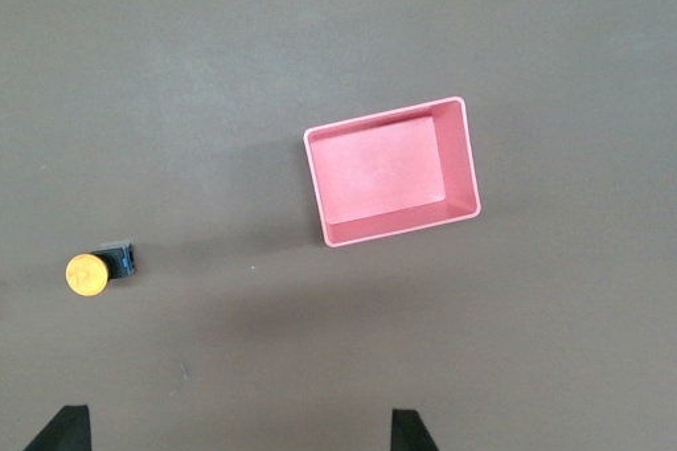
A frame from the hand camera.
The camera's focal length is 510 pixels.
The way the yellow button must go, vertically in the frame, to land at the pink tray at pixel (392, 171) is up.
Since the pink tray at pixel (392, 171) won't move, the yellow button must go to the right in the image to meet it.
